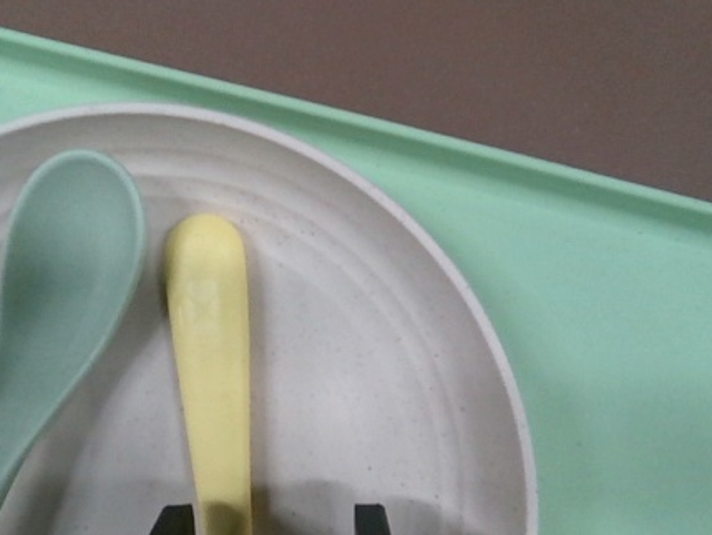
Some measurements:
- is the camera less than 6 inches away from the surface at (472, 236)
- No
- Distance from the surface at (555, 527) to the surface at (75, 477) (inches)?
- 5.3 inches
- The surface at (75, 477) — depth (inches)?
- 6.7 inches
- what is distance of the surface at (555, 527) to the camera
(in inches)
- 7.0 inches
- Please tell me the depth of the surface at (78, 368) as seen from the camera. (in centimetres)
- 15.8 centimetres
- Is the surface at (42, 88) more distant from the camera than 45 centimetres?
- No
